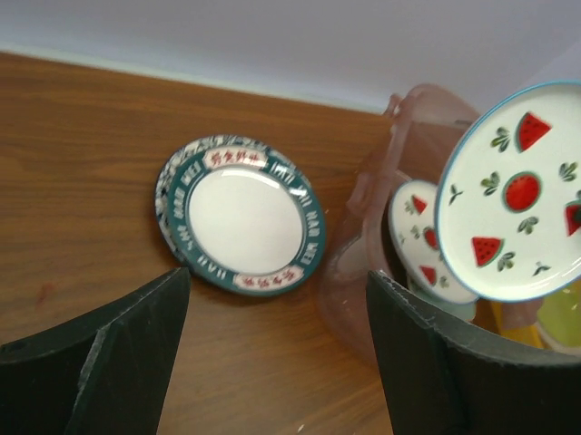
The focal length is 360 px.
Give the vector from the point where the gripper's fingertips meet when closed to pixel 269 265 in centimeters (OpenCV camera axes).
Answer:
(-2.4, 2.9, 27.8)

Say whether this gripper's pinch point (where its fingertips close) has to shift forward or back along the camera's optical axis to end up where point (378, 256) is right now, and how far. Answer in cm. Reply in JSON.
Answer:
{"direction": "forward", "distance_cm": 16.4}

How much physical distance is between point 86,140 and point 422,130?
1.588ft

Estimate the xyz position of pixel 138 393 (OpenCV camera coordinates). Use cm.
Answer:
(-4.4, 4.9, 9.9)

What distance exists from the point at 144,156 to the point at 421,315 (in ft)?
1.348

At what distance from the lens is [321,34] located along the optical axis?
548mm

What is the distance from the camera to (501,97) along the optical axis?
0.858 meters

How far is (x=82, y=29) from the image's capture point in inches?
17.33

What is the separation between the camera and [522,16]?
2.071 ft

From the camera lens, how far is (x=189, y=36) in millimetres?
489

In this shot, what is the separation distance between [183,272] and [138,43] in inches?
18.01

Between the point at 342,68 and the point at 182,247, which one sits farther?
the point at 342,68

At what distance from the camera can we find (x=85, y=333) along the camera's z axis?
0.081m

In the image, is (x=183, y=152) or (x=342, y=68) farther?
(x=342, y=68)

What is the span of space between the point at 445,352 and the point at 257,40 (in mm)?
549

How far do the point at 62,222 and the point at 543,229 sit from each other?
0.479 m

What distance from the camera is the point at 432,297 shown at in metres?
0.488

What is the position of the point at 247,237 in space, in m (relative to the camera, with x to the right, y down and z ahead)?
(-0.060, 0.021, 0.432)

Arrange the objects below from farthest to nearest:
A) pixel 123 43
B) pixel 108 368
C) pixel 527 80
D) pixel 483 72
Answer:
pixel 527 80 → pixel 483 72 → pixel 123 43 → pixel 108 368

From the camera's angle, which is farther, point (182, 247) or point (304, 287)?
point (304, 287)

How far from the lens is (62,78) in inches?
16.63

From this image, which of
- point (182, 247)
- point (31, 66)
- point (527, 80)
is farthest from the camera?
point (527, 80)

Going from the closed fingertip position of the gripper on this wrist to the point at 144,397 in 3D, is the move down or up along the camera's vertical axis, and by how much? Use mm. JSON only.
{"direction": "down", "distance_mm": 28}

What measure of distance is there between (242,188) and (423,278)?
273 mm

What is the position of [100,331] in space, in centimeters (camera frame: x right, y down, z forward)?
(-4.6, 2.6, 8.3)

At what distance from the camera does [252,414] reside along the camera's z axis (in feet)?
1.158

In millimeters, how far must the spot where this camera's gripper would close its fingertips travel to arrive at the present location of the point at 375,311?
42
